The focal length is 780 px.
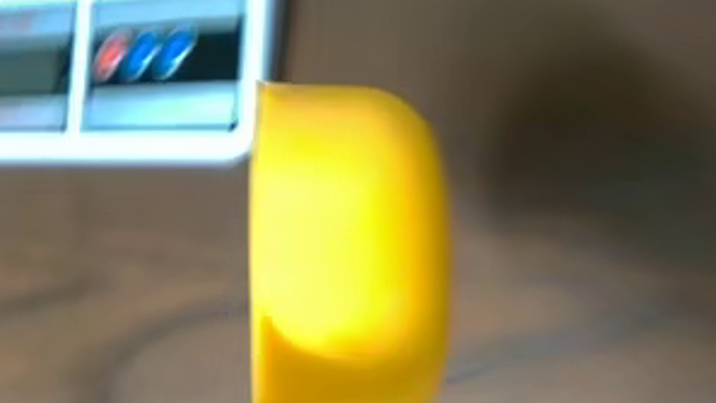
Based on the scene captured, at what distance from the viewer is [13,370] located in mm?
290

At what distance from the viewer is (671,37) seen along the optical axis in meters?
0.254

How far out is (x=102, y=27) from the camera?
29.2 centimetres

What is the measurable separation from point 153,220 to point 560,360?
0.494ft

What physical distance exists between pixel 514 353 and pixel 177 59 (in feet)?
0.504

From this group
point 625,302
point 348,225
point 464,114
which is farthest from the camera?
point 464,114

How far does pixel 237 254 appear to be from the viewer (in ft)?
0.907

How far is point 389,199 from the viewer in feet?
0.348

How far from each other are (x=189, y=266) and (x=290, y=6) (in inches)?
4.08

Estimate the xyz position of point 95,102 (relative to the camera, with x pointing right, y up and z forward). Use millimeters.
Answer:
(-100, 38, 289)

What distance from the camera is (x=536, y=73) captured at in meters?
0.263

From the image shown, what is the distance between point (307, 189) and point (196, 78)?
18.6 cm

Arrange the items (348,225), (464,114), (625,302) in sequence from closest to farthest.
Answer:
(348,225)
(625,302)
(464,114)

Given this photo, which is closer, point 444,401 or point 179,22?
point 444,401

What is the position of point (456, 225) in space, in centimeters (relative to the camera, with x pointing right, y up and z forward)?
(3.0, -0.8, 25.8)

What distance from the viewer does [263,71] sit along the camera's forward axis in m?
0.272

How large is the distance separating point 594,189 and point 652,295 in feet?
0.116

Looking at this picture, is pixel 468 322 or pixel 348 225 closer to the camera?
pixel 348 225

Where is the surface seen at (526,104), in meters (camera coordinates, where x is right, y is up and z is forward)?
(0.052, 0.030, 0.261)

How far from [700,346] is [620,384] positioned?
0.077 ft

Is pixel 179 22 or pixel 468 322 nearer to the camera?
pixel 468 322

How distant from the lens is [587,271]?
0.244 m

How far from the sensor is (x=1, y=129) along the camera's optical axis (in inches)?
11.85
